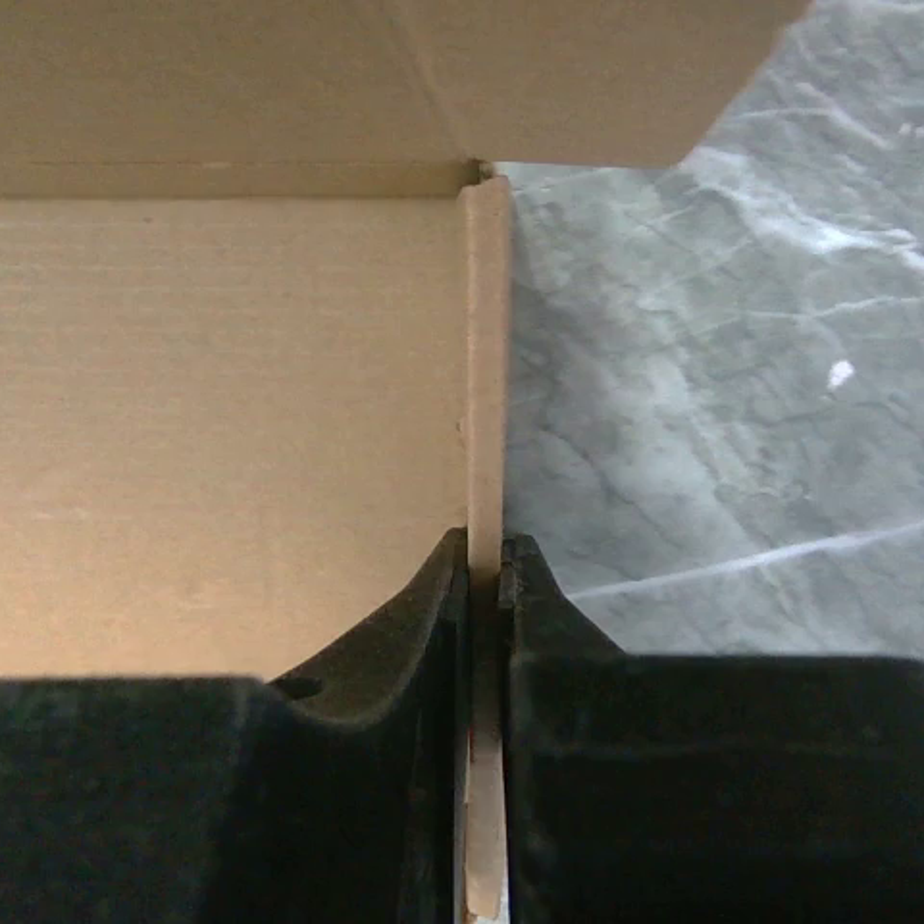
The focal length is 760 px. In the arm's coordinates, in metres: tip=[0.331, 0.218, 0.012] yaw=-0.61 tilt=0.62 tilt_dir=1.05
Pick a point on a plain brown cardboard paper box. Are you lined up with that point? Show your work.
Plain brown cardboard paper box: at (203, 260)
Going straight down, the gripper lands at: (508, 533)
Offset right in the image ≈ -0.059 m
Offset up in the image ≈ 0.054 m
Image right, in the arm's axes = (cos(yaw), sin(yaw)) = (cos(-0.61), sin(-0.61)) = (0.820, -0.573)
Image up, in the arm's axes = (-sin(yaw), cos(yaw)) = (0.573, 0.820)
Move = offset right × image right + offset up × image up = -0.059 × (0.820, -0.573) + 0.054 × (0.573, 0.820) = (-0.017, 0.078) m
New position = tip + move = (0.331, 0.218) + (-0.017, 0.078) = (0.314, 0.296) m
Distance to move = √((-0.017)² + 0.078²) = 0.080 m
Lined up (within 0.02 m)? 0.080 ≥ 0.02, so no
